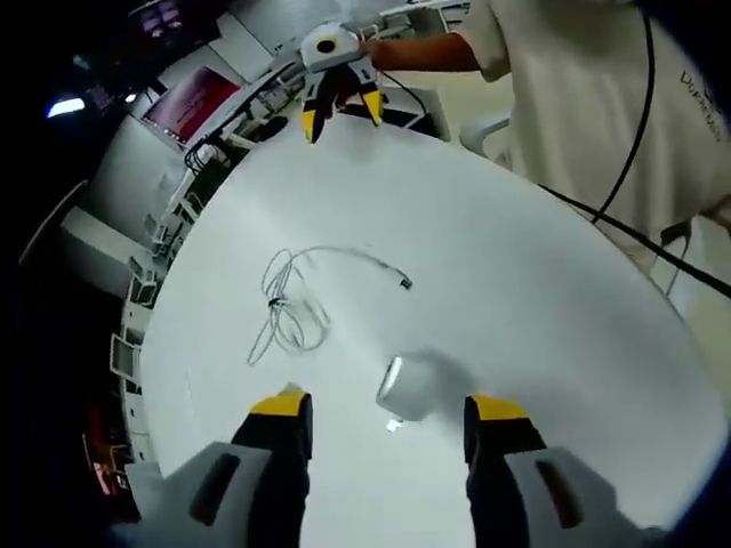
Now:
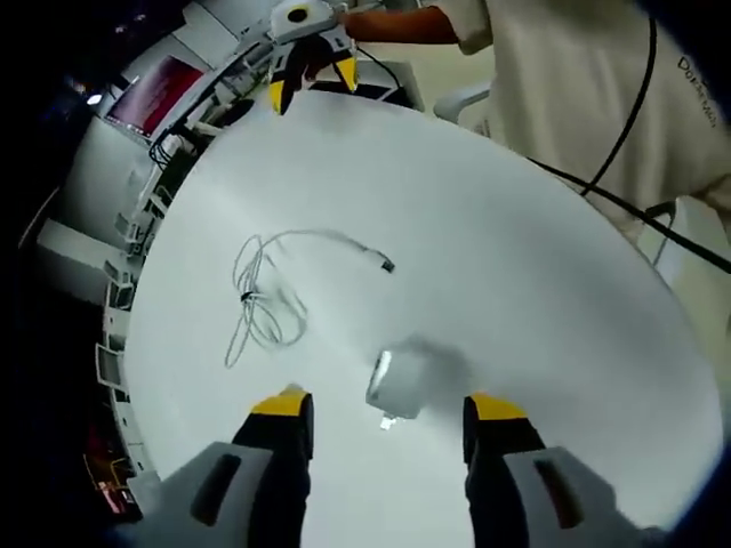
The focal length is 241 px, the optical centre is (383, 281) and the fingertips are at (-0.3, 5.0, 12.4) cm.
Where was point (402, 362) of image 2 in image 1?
[412, 368]
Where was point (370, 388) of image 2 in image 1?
[381, 391]
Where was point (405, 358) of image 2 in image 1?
[416, 366]
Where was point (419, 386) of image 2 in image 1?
[427, 390]
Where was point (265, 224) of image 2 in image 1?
[294, 237]
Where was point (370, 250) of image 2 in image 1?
[391, 268]
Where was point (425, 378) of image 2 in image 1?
[433, 383]
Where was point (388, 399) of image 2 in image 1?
[397, 401]
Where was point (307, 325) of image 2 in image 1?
[329, 333]
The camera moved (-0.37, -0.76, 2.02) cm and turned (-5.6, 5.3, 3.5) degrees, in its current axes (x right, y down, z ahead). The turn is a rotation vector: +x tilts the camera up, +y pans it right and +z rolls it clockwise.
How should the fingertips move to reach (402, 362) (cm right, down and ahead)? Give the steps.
Match in image 1: (412, 368)
Lens distortion: small
Corrected for the turn = (412, 368) rotated by (5.6, -5.3, -3.5) degrees = (393, 340)
Parallax in y = 340 - 362 = -22 px
Pixels from centre = 340 - 281 = 59 px
Depth = (focal length * move down - pixels from centre * move ahead) / parallax = (241 * (-0.76) - 59 * 2.02) / (-22) = (-183.16 - 119.18) / (-22) = -302.34 / (-22) = 13.7 cm
Right of the camera ~ 1.2 cm
Down from the camera ~ 4.8 cm
From the fingertips = (right, down, depth) - fingertips = (1.2, 4.8, 13.7) - (-0.3, 5.0, 12.4) = (1.5, -0.2, 1.3) cm
Between the fingers? maybe
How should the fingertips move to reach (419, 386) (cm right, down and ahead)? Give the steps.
Match in image 1: (427, 390)
Lens distortion: small
Corrected for the turn = (427, 390) rotated by (5.6, -5.3, -3.5) degrees = (409, 359)
Parallax in y = 359 - 386 = -27 px
Pixels from centre = 359 - 281 = 78 px
Depth = (focal length * move down - pixels from centre * move ahead) / parallax = (241 * (-0.76) - 78 * 2.02) / (-27) = (-183.16 - 157.56) / (-27) = -340.72 / (-27) = 12.6 cm
Right of the camera ~ 2.1 cm
Down from the camera ~ 5.9 cm
From the fingertips = (right, down, depth) - fingertips = (2.1, 5.9, 12.6) - (-0.3, 5.0, 12.4) = (2.4, 0.9, 0.2) cm
Between the fingers? maybe
